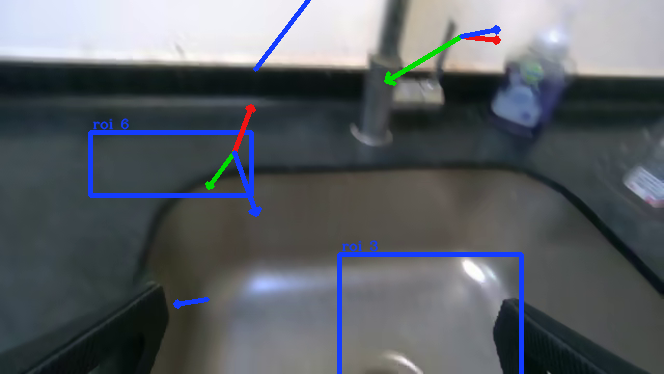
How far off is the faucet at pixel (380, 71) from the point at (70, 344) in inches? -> 13.3 inches
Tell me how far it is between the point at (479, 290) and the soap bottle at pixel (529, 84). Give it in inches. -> 10.9 inches
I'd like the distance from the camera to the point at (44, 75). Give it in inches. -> 15.1 inches
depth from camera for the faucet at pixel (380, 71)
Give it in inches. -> 13.8 inches
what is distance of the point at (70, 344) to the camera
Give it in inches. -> 2.6 inches
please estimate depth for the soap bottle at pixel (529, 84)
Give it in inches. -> 16.0 inches
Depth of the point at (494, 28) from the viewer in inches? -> 17.7 inches
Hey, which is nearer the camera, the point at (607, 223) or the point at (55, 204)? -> The point at (55, 204)
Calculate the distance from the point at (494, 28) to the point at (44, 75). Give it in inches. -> 21.9 inches
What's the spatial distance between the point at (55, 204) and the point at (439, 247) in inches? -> 17.3 inches
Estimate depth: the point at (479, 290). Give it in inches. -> 18.5 inches
